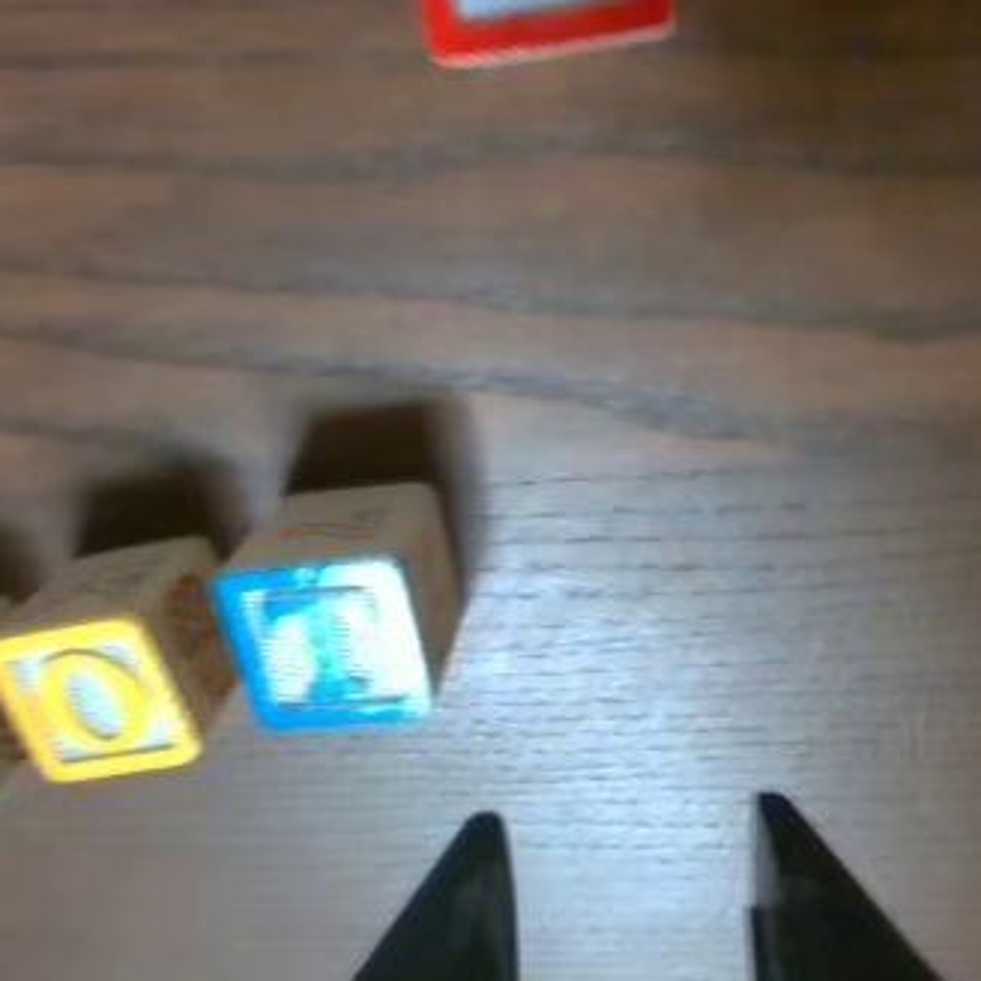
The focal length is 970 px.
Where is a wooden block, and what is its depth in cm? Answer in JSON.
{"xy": [336, 587], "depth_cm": 15.0}
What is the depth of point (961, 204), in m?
0.150
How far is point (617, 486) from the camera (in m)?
0.173
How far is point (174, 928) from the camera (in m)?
0.228
